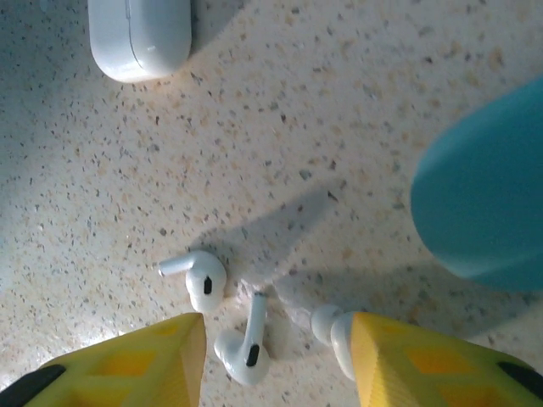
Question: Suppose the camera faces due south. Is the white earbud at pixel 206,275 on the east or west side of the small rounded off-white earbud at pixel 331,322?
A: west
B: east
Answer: B

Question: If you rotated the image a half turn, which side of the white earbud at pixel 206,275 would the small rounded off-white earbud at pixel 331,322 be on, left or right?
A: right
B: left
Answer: B

